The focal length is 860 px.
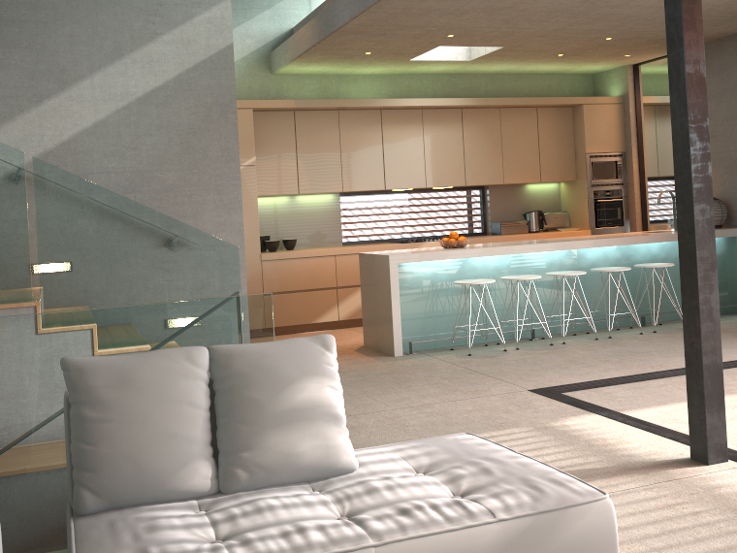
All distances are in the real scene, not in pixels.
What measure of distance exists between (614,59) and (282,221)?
14.5 ft

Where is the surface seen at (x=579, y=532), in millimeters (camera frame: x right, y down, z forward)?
(632, 762, 2643)

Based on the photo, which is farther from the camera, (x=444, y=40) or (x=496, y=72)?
(x=496, y=72)

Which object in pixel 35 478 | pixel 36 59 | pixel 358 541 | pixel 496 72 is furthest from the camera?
pixel 496 72

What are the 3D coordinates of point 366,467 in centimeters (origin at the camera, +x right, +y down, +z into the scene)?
(-1, 68, 314)

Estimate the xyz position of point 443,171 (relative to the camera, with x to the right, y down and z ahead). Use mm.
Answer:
(902, -1263, 10219)

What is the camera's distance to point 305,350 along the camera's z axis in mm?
3100

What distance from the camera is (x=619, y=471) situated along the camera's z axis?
4185 millimetres

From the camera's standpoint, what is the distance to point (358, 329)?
9544 mm

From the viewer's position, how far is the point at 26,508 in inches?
134

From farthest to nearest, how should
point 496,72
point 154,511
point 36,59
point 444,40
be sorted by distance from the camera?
point 496,72
point 444,40
point 36,59
point 154,511

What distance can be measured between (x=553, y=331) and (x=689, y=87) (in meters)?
4.58

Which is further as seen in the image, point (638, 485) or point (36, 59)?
point (36, 59)

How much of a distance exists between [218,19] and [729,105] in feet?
18.3

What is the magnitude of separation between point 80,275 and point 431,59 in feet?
17.6

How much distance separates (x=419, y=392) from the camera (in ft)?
20.2

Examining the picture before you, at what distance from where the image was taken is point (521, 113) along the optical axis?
10.5 m

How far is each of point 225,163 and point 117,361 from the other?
4349 mm

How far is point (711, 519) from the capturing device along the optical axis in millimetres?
3518

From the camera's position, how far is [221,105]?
7.01m

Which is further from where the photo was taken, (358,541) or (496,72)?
(496,72)

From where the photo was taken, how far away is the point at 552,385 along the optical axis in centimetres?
613

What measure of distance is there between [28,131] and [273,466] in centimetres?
458
